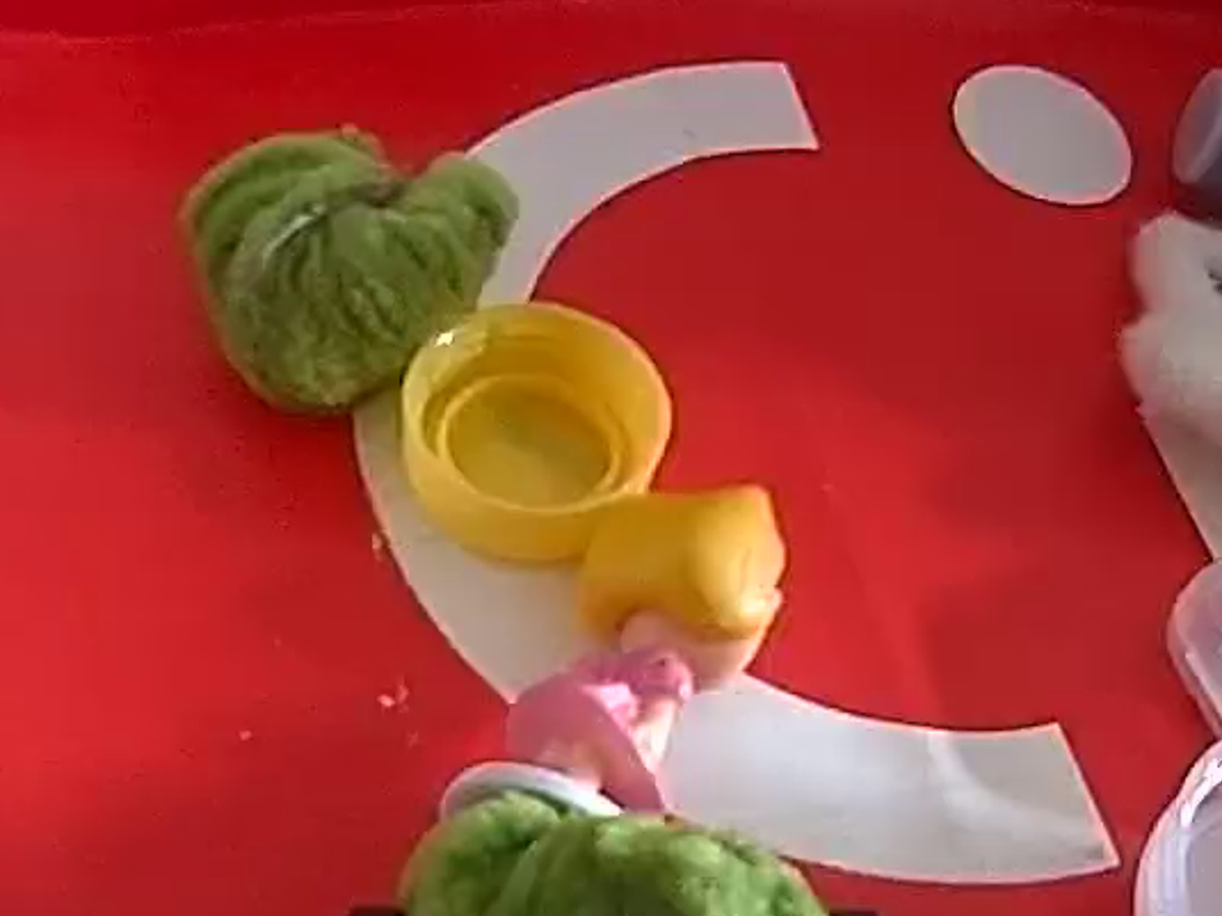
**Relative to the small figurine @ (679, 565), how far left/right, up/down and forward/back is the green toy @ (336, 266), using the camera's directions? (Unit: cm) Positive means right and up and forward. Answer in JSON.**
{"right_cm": -3.7, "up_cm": 3.3, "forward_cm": 0.7}

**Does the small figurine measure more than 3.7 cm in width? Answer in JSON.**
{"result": false}

